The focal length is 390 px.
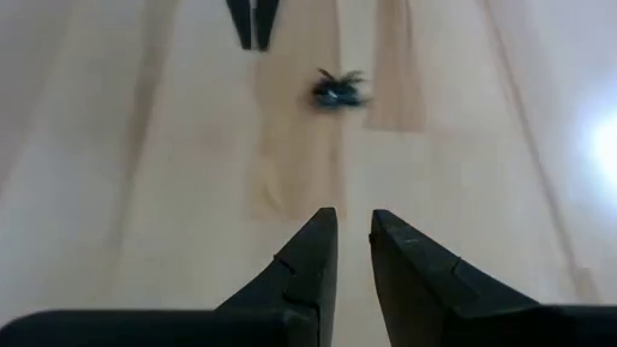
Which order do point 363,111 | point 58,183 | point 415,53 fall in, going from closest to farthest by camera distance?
point 58,183
point 363,111
point 415,53

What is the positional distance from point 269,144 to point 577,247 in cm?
14.8

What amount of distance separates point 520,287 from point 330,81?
128 mm

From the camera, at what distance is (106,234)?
150mm

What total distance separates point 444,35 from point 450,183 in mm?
98

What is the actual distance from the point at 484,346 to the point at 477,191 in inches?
5.58

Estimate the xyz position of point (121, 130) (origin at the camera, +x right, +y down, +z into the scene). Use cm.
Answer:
(-8.0, -1.9, 17.0)

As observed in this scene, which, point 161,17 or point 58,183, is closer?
point 58,183

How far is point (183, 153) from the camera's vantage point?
169 millimetres

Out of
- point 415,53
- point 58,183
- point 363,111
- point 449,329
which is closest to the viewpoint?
point 449,329

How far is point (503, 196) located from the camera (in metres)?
0.181

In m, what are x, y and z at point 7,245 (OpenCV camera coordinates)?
(-0.107, 0.026, 0.143)

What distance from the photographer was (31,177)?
0.511ft

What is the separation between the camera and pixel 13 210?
149 millimetres

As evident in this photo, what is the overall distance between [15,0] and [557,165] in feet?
0.928

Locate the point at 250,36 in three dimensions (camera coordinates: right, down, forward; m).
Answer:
(-0.022, -0.051, 0.146)

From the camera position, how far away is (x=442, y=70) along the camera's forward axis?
21.3 centimetres

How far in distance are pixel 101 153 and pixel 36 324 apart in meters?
0.144

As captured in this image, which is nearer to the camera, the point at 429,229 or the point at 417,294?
the point at 417,294

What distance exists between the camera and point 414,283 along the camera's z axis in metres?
0.074

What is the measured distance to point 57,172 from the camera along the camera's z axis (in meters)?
0.158

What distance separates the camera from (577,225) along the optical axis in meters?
0.179

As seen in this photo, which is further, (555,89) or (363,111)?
(555,89)
